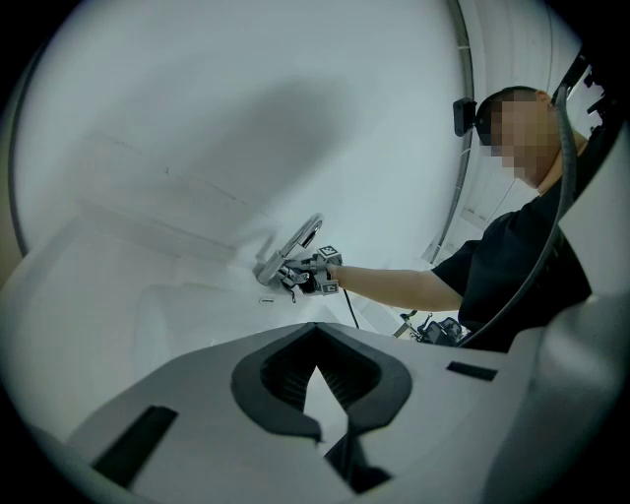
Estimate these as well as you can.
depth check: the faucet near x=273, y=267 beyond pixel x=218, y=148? yep
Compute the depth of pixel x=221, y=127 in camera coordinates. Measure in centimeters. 21.8 centimeters
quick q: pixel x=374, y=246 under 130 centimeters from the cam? yep
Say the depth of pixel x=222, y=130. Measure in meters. 0.223 meters
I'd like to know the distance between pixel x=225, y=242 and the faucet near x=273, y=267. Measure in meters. 0.147 meters
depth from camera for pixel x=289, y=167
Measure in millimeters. 354 millimeters
